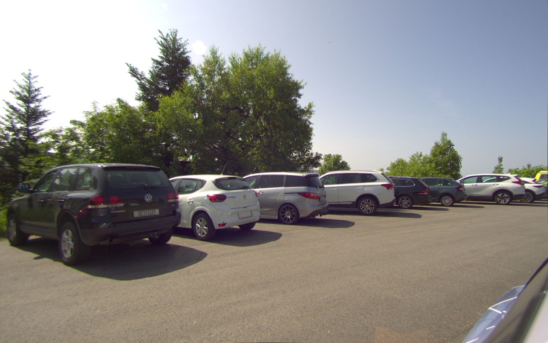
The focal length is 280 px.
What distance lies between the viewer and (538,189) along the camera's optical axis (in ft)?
52.8

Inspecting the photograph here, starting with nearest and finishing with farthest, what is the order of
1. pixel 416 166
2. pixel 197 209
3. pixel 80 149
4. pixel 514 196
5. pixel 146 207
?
pixel 146 207 → pixel 197 209 → pixel 80 149 → pixel 514 196 → pixel 416 166

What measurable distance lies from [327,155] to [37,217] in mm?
25732

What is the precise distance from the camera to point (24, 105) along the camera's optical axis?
14.9m

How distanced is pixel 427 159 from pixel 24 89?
28.0 m

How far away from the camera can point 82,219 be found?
4561 millimetres

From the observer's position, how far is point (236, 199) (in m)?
6.69

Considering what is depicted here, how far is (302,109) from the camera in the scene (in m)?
16.8

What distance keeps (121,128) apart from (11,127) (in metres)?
7.16

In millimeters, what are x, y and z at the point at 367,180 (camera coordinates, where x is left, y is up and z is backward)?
(-3683, -458, -10770)

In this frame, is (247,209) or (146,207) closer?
(146,207)

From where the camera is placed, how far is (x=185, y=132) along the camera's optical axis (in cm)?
1222

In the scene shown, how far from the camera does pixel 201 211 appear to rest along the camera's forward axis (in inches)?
273

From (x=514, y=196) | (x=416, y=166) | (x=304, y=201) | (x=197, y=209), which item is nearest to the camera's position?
(x=197, y=209)

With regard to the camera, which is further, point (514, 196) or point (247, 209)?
point (514, 196)

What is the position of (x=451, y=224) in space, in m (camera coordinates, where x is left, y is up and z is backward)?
(-5.43, -1.61, -8.50)

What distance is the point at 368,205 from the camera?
34.8 ft

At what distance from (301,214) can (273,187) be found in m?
1.25

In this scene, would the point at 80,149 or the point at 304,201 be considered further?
the point at 80,149

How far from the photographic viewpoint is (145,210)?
5.10 metres

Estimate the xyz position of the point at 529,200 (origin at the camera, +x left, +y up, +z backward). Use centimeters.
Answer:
(-1496, -179, -1636)

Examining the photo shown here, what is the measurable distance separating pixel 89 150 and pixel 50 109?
206 inches

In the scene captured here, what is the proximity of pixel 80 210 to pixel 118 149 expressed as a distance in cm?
646
